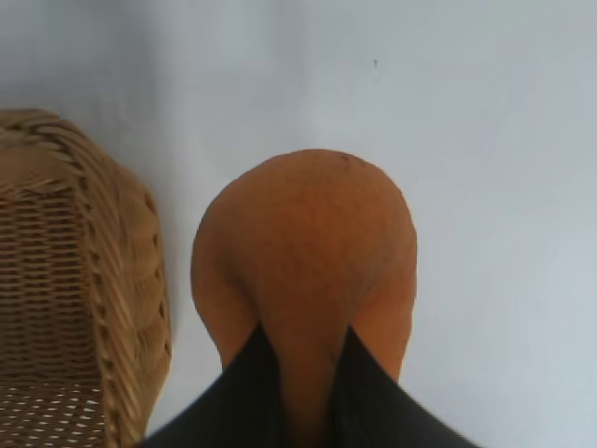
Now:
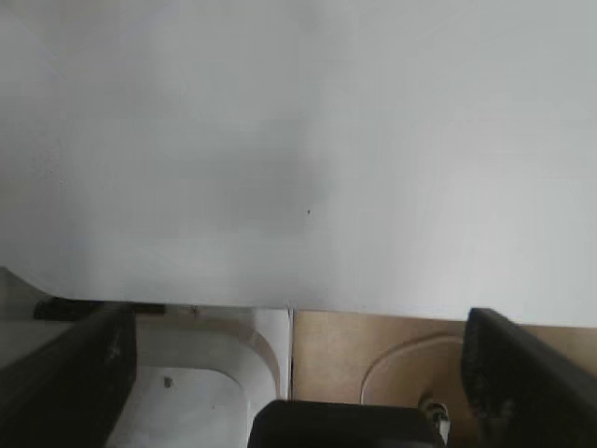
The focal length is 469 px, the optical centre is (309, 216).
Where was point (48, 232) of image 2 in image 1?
out of view
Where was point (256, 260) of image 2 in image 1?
out of view
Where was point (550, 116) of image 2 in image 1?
out of view
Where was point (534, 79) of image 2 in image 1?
out of view
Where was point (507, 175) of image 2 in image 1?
out of view
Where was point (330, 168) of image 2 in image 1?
out of view
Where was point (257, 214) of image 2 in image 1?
out of view
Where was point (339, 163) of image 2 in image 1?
out of view
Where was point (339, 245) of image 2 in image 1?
out of view
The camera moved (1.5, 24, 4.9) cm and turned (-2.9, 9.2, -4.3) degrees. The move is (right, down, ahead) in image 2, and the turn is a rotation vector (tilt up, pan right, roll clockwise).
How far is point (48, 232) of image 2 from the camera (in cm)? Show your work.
Match in image 1: out of view, so can't triangulate
Depth: about 27.2 cm
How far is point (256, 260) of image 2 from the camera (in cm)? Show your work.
Match in image 1: out of view, so can't triangulate
Depth: about 27.4 cm
